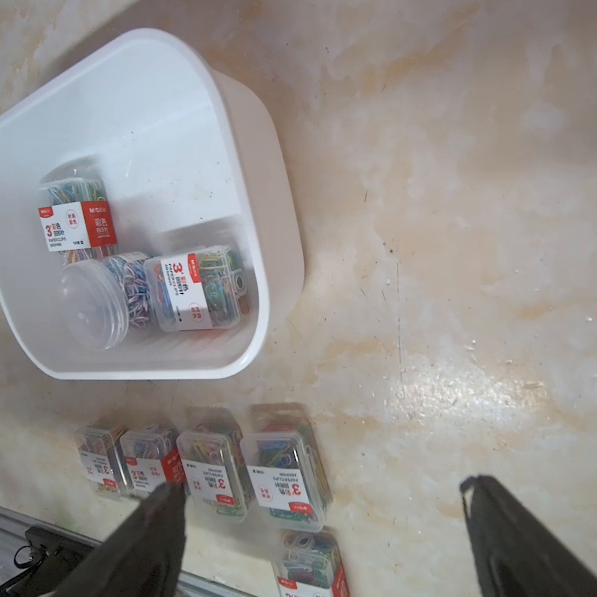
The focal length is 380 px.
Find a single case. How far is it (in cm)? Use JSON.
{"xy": [314, 577], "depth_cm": 28.1}
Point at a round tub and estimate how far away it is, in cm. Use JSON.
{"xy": [98, 304], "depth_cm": 25.5}
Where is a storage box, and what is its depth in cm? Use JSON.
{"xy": [154, 112], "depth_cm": 25.4}
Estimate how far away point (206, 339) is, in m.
0.255
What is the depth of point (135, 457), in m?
0.340
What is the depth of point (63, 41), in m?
0.289
